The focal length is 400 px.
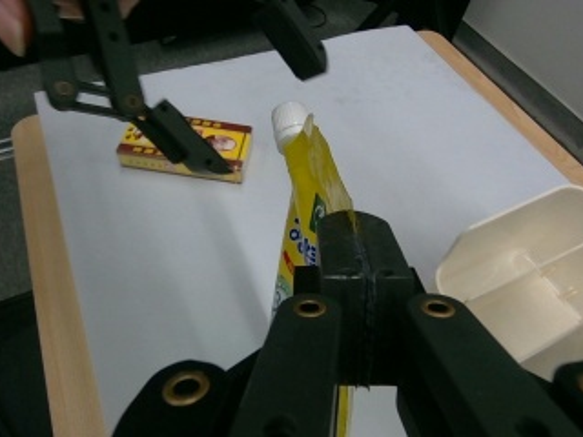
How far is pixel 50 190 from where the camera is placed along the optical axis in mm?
393

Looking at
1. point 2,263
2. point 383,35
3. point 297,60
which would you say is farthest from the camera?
point 2,263

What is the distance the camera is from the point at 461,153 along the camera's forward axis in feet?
1.43

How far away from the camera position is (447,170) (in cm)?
42.2

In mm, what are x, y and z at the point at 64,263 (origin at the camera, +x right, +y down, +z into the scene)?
(-194, 38, 349)

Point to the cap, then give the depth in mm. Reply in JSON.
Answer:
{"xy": [290, 119], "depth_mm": 196}

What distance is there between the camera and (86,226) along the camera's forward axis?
0.36m

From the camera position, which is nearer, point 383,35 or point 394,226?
point 394,226

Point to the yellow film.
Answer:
[312,182]

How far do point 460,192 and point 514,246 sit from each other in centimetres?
8.5

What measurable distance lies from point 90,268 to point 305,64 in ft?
0.82

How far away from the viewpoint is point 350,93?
0.48 m

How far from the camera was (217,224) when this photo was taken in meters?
0.37

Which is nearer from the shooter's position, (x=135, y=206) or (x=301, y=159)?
(x=301, y=159)

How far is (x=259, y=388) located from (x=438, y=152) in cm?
43.0

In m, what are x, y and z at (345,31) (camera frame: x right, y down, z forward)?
(0.229, -0.790, 1.656)

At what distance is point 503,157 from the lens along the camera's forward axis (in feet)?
1.43

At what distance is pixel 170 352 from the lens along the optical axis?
0.993 ft

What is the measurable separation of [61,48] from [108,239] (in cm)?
23.4
